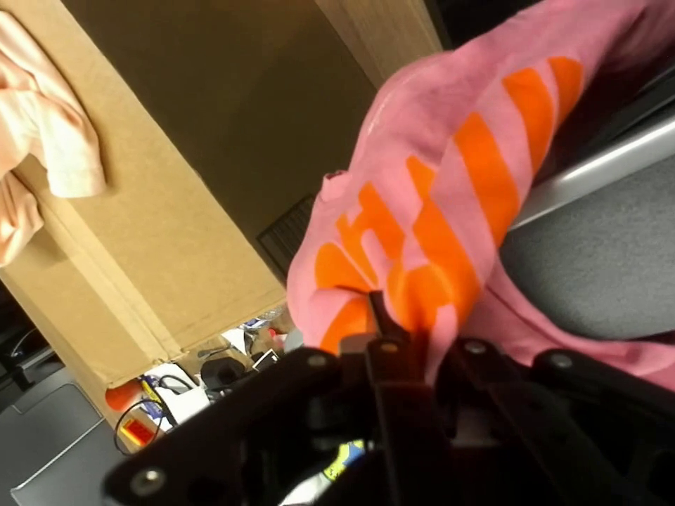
Q: Which one is more in the foreground, the point at <48, 438> or the point at <185, 187>?
A: point at <185, 187>
Q: camera to the point at <607, 133> distance pls
Use inches. Just the number.
A: 5.8
Q: Between the point at <157, 117> and the point at <28, 329>, which is at greater depth?
A: point at <28, 329>
Q: Depth of the point at <399, 375> from the viewer? Use inches. Just the number.
A: 4.5
Q: How far away does the point at <42, 98> sit from the point where this was shot? Use inches. Just the number.
A: 13.4
